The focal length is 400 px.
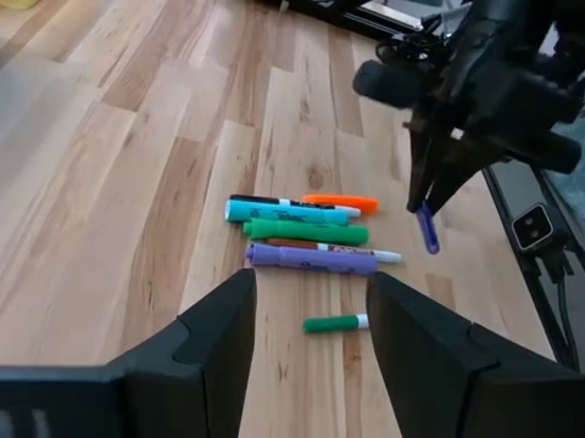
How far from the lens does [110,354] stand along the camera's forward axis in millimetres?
258

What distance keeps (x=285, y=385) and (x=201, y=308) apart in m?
0.231

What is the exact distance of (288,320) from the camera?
317 mm

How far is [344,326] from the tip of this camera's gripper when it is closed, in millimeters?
231

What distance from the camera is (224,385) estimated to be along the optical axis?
2.68 inches

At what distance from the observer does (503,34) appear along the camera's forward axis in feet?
0.971

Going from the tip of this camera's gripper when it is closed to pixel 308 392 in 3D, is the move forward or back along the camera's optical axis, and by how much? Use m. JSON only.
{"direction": "forward", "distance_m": 0.177}

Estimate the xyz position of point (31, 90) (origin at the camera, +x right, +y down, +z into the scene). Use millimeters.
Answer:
(-255, -125, 377)

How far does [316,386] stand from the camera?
0.291m

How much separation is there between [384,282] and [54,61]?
0.459 metres

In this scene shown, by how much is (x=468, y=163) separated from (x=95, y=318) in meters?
0.315

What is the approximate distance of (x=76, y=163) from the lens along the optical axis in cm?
34.2

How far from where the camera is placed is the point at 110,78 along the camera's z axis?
425mm

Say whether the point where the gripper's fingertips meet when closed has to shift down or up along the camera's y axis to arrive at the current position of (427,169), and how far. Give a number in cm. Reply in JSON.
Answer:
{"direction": "up", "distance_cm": 6.2}

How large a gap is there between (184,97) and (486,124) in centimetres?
31.4

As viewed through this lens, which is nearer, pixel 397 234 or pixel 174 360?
pixel 174 360

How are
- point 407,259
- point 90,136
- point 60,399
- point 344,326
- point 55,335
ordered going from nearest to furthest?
point 60,399 < point 55,335 < point 344,326 < point 90,136 < point 407,259

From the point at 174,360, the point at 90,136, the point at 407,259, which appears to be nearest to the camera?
the point at 174,360

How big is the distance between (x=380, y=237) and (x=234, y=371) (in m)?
0.351

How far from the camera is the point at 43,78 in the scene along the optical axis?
39.3cm

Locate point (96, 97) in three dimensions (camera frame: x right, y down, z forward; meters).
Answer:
(-0.201, -0.125, 0.400)

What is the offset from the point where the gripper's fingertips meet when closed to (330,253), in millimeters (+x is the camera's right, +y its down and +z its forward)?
(27, 11, 247)

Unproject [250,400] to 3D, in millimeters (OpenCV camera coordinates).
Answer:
(-29, 126, 269)

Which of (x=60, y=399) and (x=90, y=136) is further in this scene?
(x=90, y=136)

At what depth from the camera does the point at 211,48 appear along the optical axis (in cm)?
52.9

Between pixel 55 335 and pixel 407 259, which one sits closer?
pixel 55 335

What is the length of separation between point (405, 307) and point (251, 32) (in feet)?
1.961
